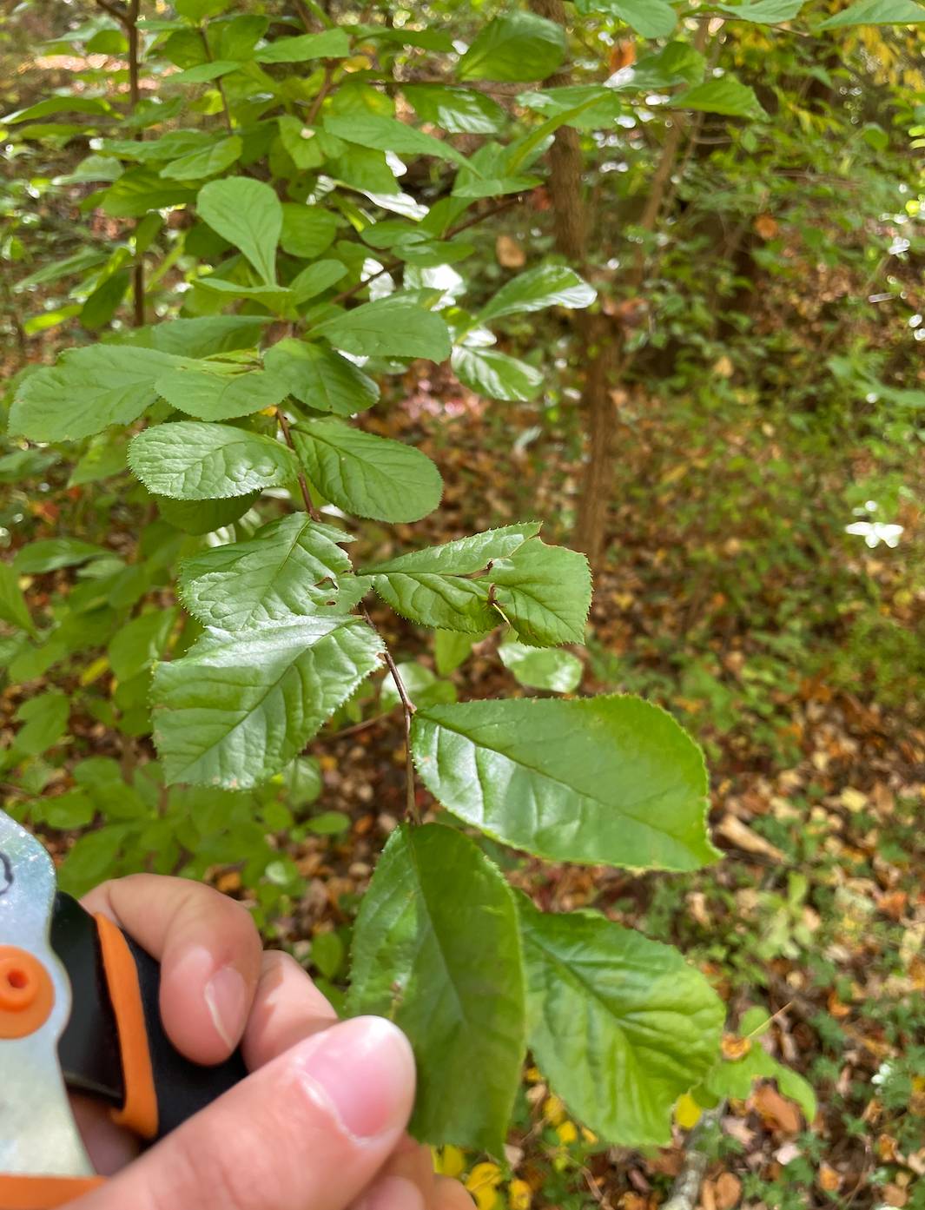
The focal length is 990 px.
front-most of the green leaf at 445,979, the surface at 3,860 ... the green leaf at 445,979
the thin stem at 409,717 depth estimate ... 0.21 m
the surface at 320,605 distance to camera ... 0.21 m
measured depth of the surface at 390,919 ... 0.19 m
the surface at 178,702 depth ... 0.19 m
